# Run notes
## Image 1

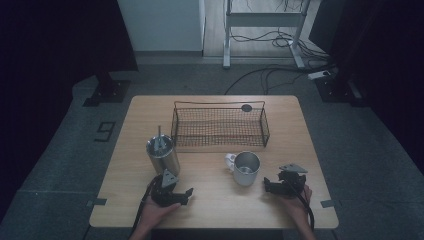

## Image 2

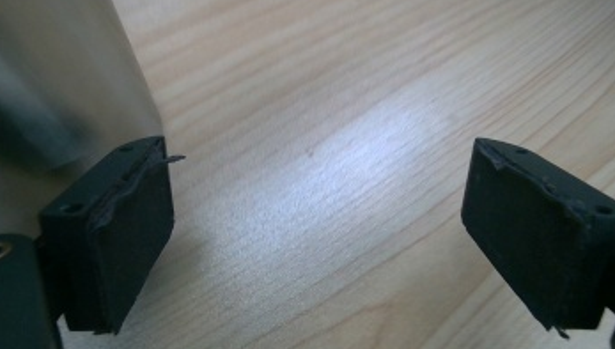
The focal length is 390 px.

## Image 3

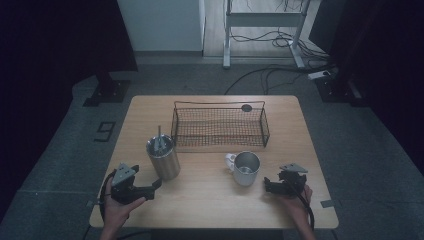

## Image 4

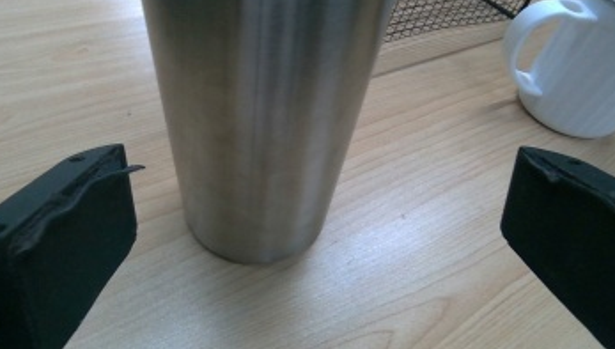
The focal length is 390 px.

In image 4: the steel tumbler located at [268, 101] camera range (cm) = 12.6
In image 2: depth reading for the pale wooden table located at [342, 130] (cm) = 13.9
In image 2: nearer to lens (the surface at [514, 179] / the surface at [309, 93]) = surface at [514, 179]
